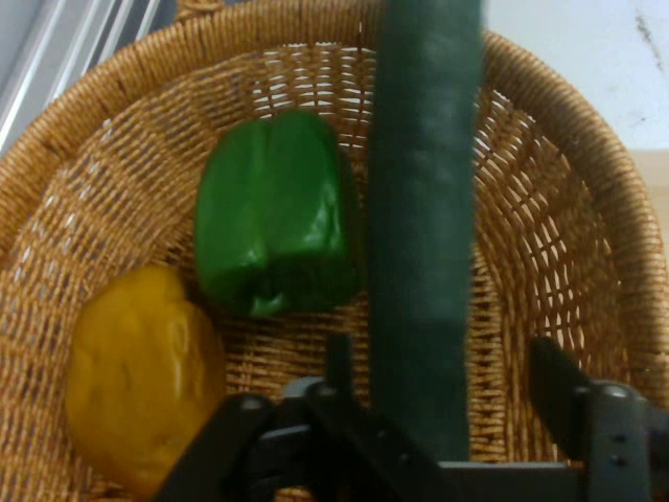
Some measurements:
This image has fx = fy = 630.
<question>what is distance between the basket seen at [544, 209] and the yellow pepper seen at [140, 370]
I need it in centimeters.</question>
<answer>16.8</answer>
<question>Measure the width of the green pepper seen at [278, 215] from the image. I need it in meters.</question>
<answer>0.066</answer>
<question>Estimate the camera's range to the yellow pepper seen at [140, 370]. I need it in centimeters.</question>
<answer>23.4</answer>
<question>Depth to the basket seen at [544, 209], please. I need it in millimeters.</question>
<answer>256</answer>
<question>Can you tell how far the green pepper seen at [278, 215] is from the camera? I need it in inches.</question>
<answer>9.3</answer>
